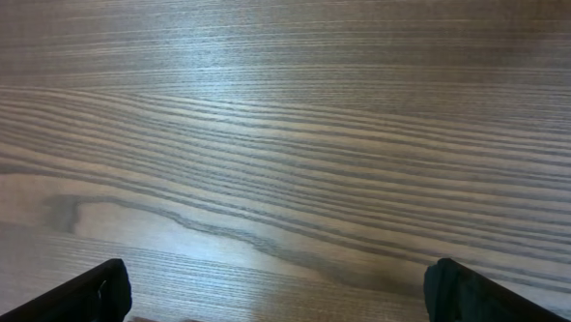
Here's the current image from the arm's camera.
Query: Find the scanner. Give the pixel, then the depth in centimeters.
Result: I can't tell, because I don't see any scanner.
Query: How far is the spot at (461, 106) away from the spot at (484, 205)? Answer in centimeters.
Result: 8.0 cm
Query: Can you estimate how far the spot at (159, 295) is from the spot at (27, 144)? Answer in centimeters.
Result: 22.1 cm
